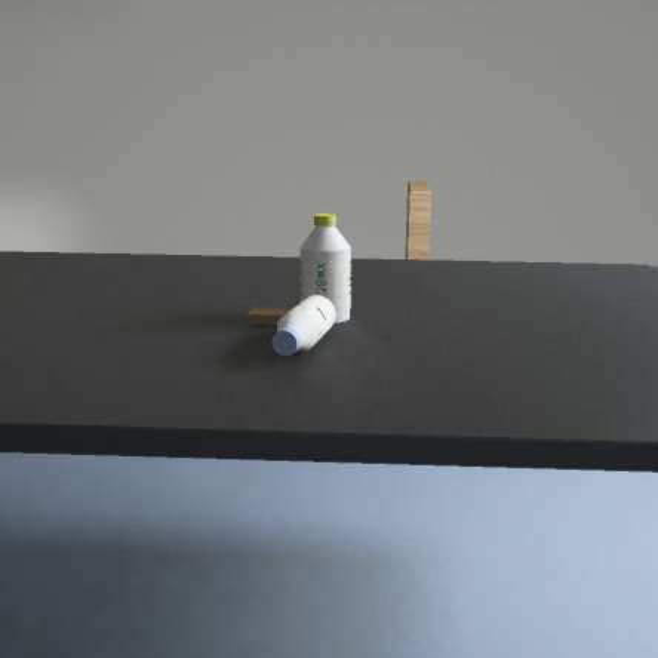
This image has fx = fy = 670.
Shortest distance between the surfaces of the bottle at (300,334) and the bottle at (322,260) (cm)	4.2 cm
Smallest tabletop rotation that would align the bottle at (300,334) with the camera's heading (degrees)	15°
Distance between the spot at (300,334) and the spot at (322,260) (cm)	16.8 cm
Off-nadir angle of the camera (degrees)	74°
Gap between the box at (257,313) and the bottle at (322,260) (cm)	1.2 cm
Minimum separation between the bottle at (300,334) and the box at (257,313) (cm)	2.7 cm
